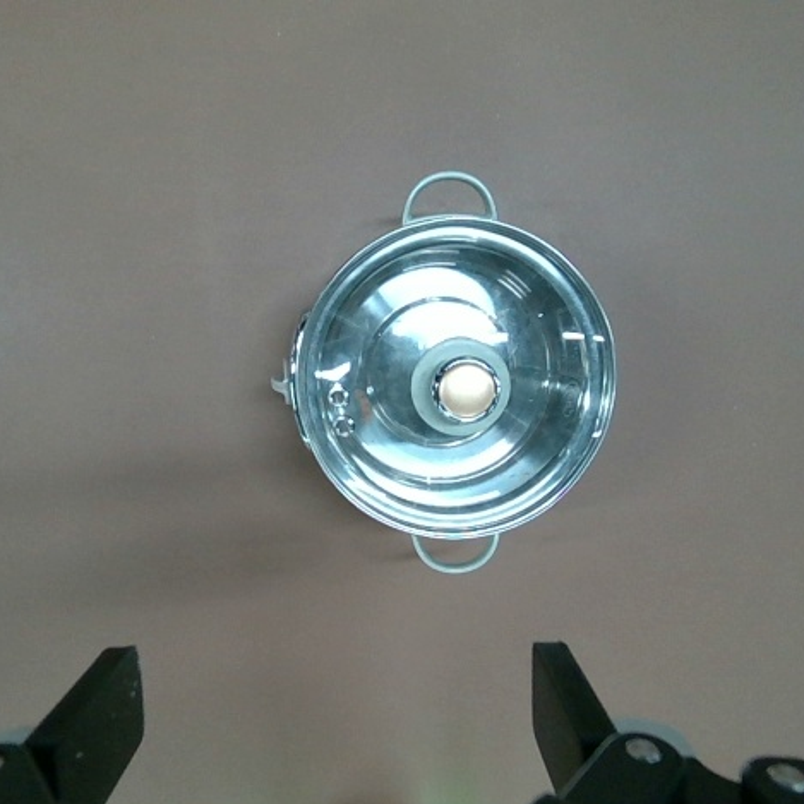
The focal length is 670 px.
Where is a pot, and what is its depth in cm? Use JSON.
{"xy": [458, 396], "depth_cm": 44.6}
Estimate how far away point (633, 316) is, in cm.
62.1
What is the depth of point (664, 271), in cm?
61.7
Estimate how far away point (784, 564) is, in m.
0.656
